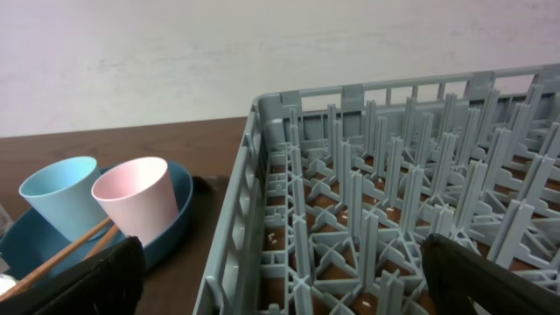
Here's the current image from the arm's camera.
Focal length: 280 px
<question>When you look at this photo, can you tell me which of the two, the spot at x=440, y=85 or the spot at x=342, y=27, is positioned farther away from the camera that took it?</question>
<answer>the spot at x=342, y=27</answer>
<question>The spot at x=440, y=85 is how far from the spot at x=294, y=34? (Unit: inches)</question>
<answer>10.7 inches</answer>
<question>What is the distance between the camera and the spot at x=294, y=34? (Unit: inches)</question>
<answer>21.1 inches</answer>
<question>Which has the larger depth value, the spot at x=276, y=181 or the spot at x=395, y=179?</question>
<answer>the spot at x=276, y=181</answer>
